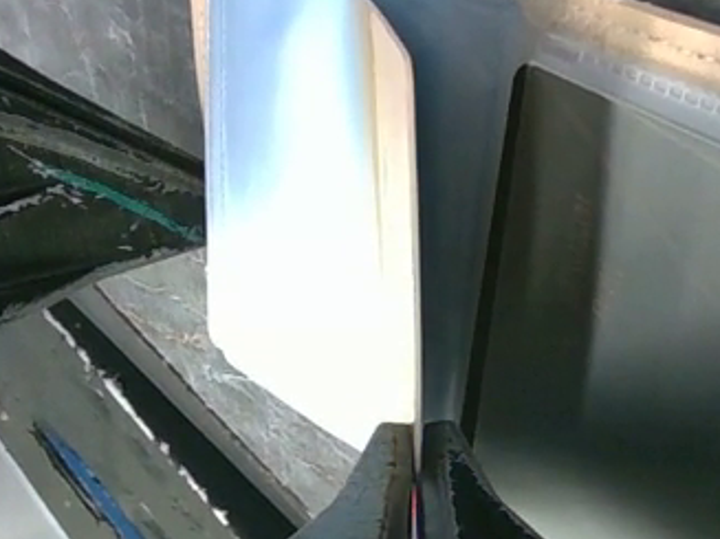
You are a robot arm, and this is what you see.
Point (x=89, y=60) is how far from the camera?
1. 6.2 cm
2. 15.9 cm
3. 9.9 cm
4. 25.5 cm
4.
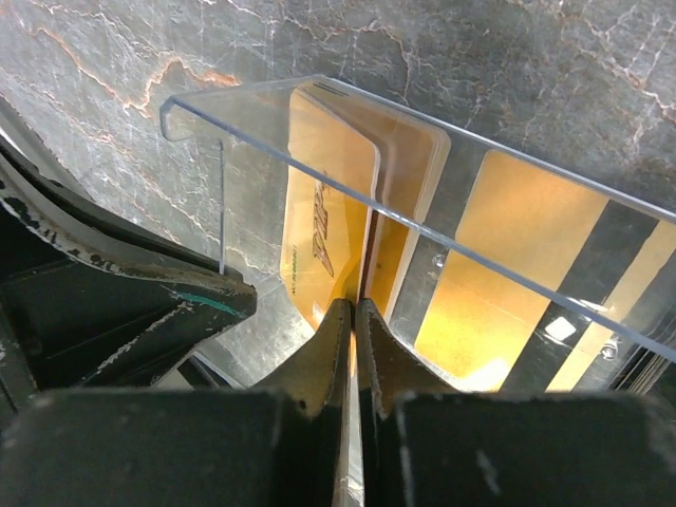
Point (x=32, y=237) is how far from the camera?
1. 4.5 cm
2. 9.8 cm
2.
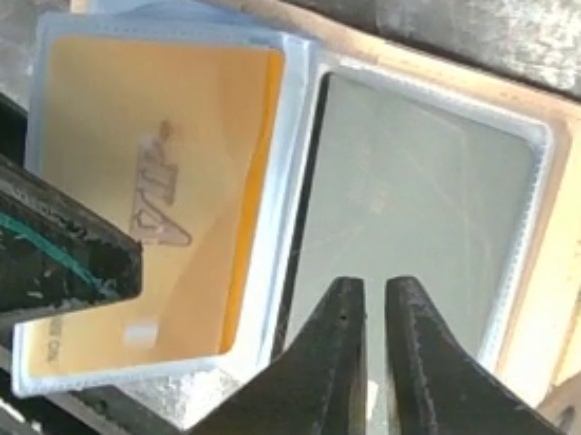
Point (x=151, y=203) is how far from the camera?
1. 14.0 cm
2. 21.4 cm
2.
